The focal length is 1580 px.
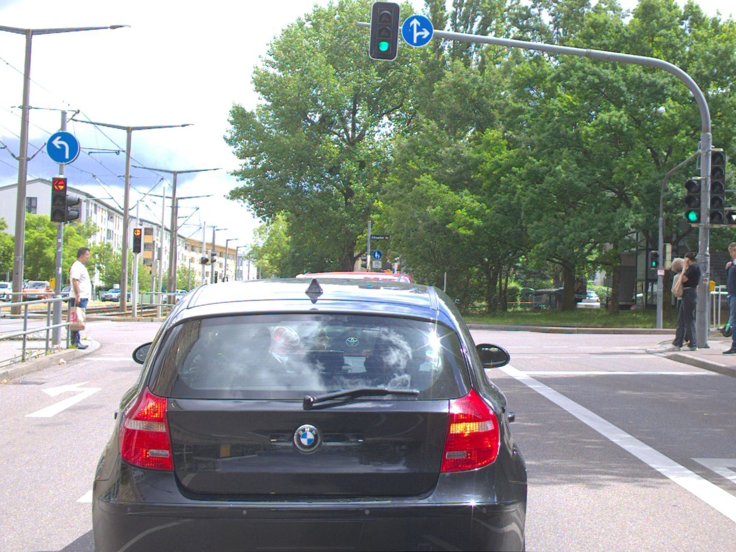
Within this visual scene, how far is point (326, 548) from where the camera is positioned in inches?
220

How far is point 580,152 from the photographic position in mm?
55952

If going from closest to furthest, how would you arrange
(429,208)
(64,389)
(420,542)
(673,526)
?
1. (420,542)
2. (673,526)
3. (64,389)
4. (429,208)

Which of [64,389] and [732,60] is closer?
[64,389]

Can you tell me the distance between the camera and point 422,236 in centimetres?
7304

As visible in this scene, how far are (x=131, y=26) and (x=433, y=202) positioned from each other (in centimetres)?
2537

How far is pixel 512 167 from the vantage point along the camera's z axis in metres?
65.3

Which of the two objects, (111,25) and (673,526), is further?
(111,25)

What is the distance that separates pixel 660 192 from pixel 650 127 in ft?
9.81

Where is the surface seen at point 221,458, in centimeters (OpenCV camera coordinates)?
(-53, 65, 567)

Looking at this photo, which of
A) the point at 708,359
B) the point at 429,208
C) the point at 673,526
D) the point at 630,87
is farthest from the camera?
the point at 429,208

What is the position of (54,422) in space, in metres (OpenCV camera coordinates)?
(-2.94, 1.37, 14.85)

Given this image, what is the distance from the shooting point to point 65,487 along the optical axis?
34.7ft

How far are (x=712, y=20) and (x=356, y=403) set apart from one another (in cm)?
5590

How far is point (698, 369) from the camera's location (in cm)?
2388

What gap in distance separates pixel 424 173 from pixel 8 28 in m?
24.7

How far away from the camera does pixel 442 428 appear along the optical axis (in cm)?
559

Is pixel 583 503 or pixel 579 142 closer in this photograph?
pixel 583 503

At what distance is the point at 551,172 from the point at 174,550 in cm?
5666

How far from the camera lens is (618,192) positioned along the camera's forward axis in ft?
210

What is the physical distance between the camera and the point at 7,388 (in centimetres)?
1918

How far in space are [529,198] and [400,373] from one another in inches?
2223

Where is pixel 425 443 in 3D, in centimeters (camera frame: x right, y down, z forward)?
(21, 59, 563)
